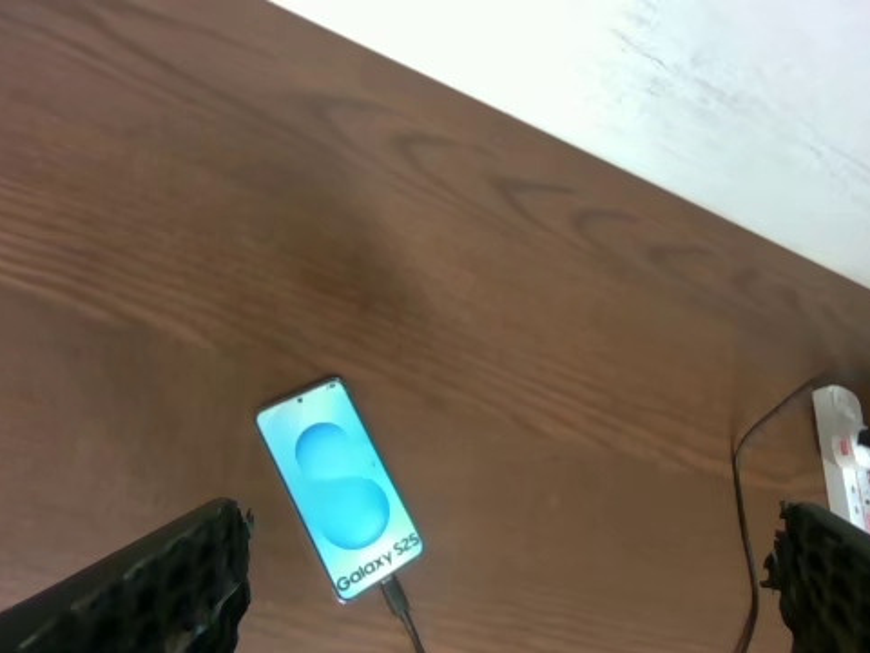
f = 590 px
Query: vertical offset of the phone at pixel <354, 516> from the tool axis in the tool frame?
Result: 23.3 cm down
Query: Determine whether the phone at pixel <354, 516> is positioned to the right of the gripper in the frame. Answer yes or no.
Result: No
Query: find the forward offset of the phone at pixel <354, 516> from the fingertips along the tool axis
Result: ~24.6 cm
